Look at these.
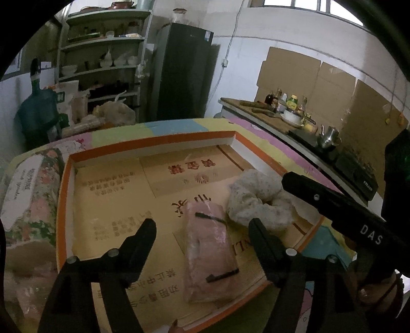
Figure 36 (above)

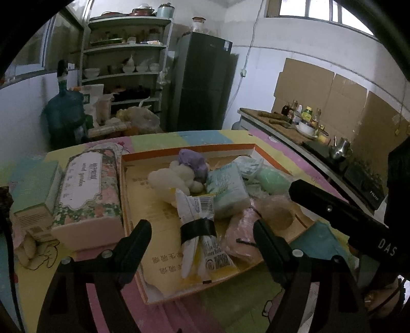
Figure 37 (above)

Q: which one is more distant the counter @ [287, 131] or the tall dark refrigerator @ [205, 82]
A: The tall dark refrigerator.
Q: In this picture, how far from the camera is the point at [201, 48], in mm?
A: 1281 millimetres.
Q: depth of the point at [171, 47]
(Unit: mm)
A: 1471 millimetres.
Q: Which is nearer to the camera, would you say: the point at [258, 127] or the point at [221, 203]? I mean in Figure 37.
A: The point at [221, 203].
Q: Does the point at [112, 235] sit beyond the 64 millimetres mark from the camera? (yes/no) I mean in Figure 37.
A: Yes.
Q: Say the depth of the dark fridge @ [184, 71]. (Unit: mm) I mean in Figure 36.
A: 1477 millimetres.
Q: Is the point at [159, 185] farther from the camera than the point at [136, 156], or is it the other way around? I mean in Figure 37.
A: The point at [136, 156].
